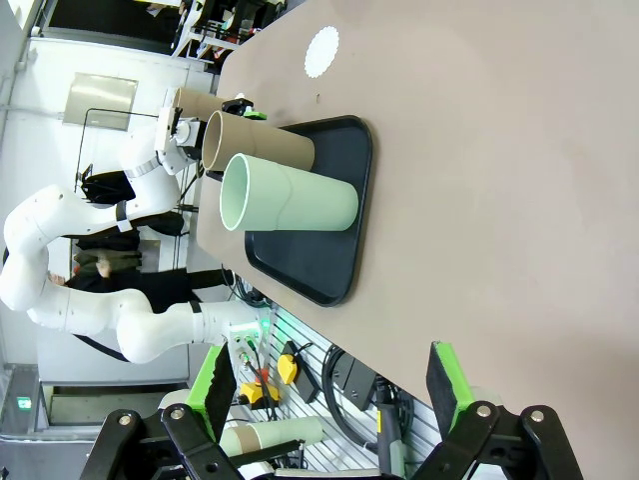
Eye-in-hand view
Camera-wise, the spot at pixel column 251, row 199 or the spot at pixel column 150, row 82, which is closer? The spot at pixel column 251, row 199
Camera-to-spot at pixel column 321, row 33 range? 0.55 m
How much further from the lens than the spot at pixel column 67, row 163 is the spot at pixel column 205, row 72? 0.60 m
What is the Euclidean distance between the spot at pixel column 251, row 199 and the spot at pixel column 20, row 143? 4.28 m
Does the spot at pixel column 35, row 141 fall at a range of less than 2 m from the camera? No
The spot at pixel column 20, row 143: less than 1.8 m from camera? No
How far would I have to move to get from the spot at pixel column 67, row 163 to the spot at pixel column 321, row 33 in a straight line? 4.00 m
